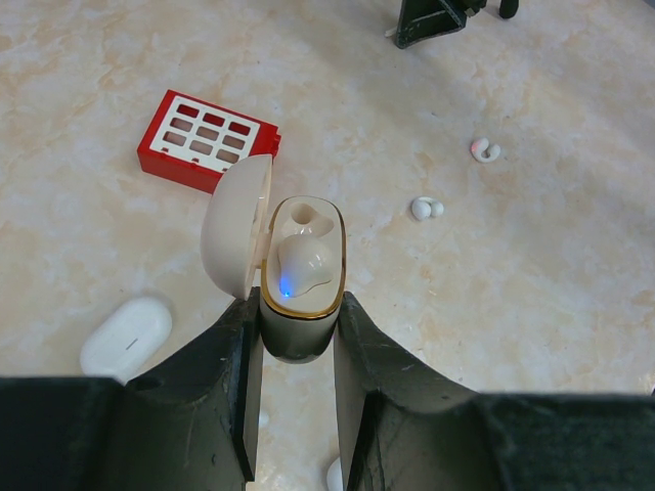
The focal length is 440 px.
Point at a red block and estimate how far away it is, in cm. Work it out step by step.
Location: (201, 137)
Edge pixels: (195, 187), (221, 107)
Apparent size = sqrt((221 - 195)^2 + (187 - 107)^2) = 84 px
Real size ≈ 6.9 cm
Distance = focal length * real size / apparent size = 440 * 6.9 / 84 = 36.1 cm
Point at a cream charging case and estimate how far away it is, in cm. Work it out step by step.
Location: (303, 265)
Edge pixels: (222, 178), (335, 320)
Apparent size = sqrt((335 - 222)^2 + (320 - 178)^2) = 181 px
Real size ≈ 5.0 cm
Distance = focal length * real size / apparent size = 440 * 5.0 / 181 = 12.2 cm
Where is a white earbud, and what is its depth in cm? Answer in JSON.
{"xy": [426, 207], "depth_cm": 38.5}
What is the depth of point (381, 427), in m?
0.063
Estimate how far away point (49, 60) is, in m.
0.390
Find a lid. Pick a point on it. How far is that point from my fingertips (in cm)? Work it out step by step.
Where the fingertips would meet: at (296, 303), depth ≈ 14.9 cm
Lid: at (233, 242), depth ≈ 11.1 cm
Forward = object depth - fingertip depth = 11.1 - 14.9 = -3.8 cm
Right of the fingertips ≈ -1.6 cm
Down from the fingertips ≈ -2.0 cm
Straight-line distance = sqrt(forward^2 + right^2 + down^2) = sqrt((-3.8)^2 + (-1.6)^2 + (-2.0)^2) = 4.6 cm
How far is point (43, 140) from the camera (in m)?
0.362
